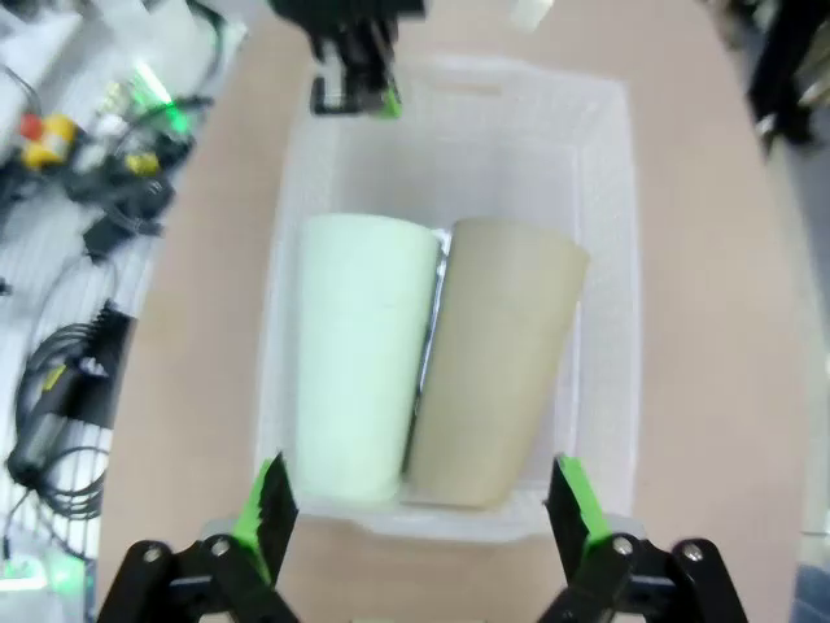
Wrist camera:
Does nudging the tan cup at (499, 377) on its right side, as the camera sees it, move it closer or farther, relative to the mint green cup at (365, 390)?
Closer.
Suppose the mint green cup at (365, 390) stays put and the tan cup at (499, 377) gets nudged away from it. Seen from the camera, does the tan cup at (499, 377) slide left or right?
Right.
